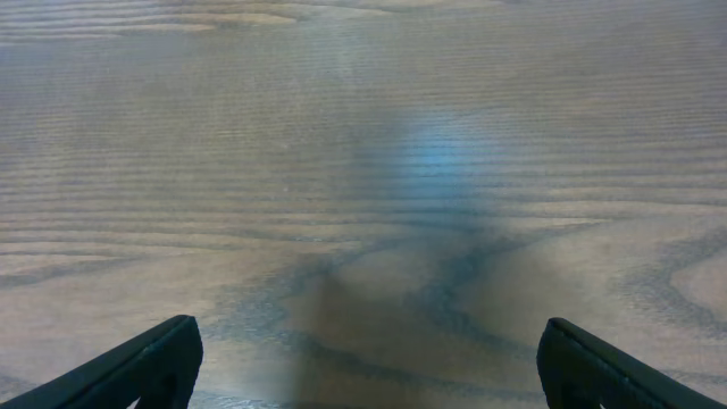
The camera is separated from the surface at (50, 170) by 23.4 centimetres.
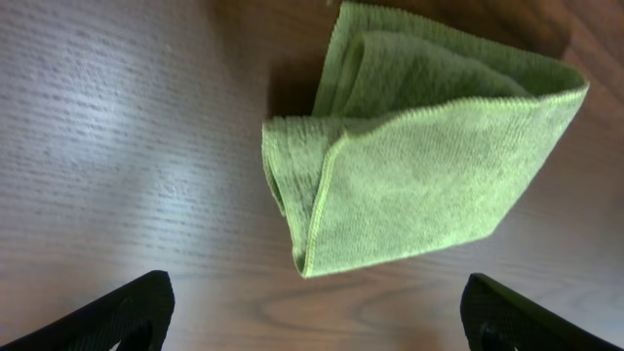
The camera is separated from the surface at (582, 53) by 19.1 centimetres.
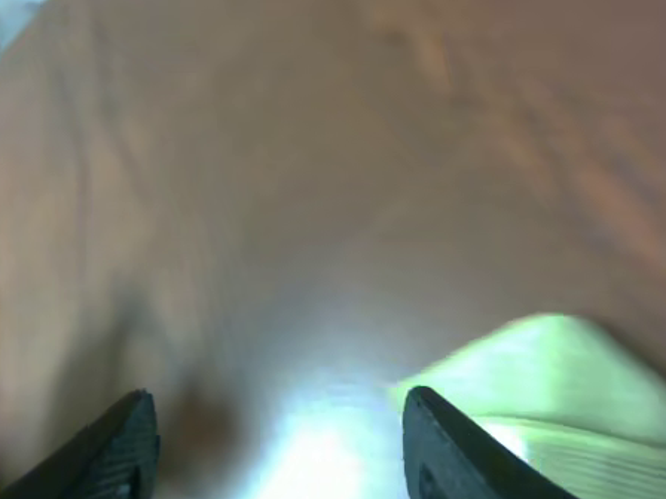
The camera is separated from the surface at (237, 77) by 31.1 centimetres.
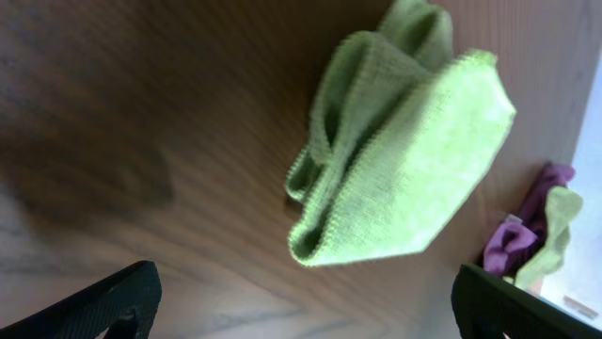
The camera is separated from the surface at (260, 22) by 11.6 centimetres.
